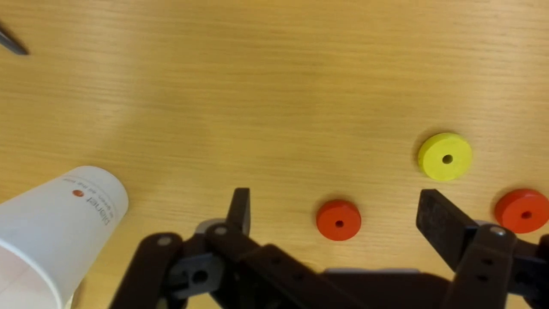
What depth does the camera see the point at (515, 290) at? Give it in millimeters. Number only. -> 115
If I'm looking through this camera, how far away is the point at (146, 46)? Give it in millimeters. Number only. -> 228
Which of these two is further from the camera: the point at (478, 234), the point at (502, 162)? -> point at (502, 162)
